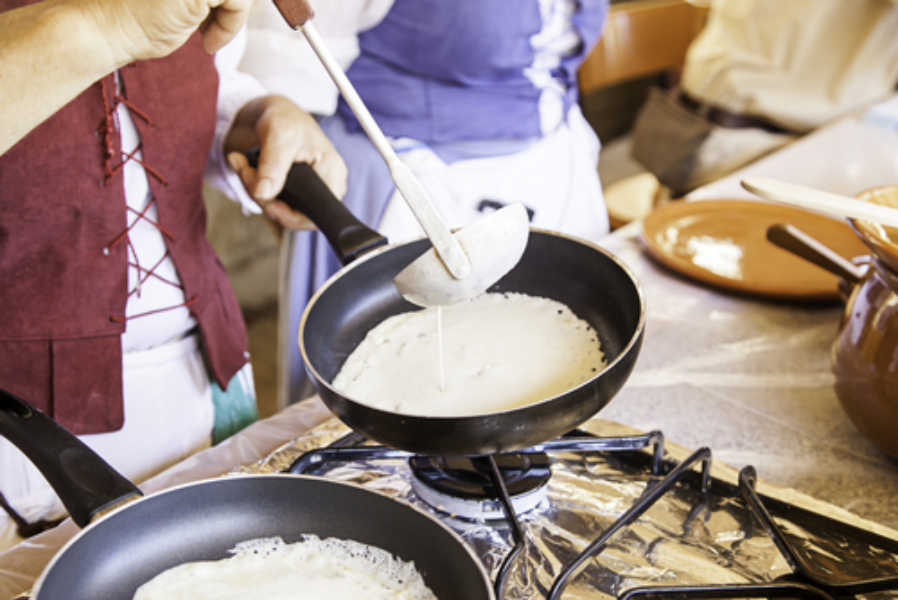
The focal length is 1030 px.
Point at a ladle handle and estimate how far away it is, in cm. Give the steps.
Position in the image: (394, 164)
Edge pixels: (304, 24), (466, 275)
Size in pixels = √((466 - 304)² + (275 - 24)²) = 299 px
True size ≈ 20.4 cm
Distance from the camera = focal length · true size / size in pixels = 1030 · 20.4 / 299 = 70.3 cm
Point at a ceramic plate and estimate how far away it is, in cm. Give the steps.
Position in the image: (746, 247)
Edge pixels: (642, 230), (866, 254)
Size in pixels = √((866 - 642)² + (254 - 230)²) = 225 px
True size ≈ 23.7 cm
Distance from the camera = focal length · true size / size in pixels = 1030 · 23.7 / 225 = 108.5 cm
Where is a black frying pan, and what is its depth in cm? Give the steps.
Position in the image: (381, 300)
Edge pixels: (313, 300), (633, 358)
Size in pixels = √((633 - 313)² + (358 - 300)²) = 325 px
True size ≈ 25.6 cm
Distance from the camera = focal length · true size / size in pixels = 1030 · 25.6 / 325 = 81.1 cm
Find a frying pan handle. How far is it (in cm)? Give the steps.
Position in the image: (325, 211)
Edge pixels: (254, 148), (369, 250)
Size in pixels = √((369 - 254)² + (250 - 148)²) = 154 px
True size ≈ 12.3 cm
Distance from the camera = focal length · true size / size in pixels = 1030 · 12.3 / 154 = 82.3 cm
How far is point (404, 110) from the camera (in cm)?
122.4
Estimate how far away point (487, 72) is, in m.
1.214
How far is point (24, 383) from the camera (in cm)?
82.2
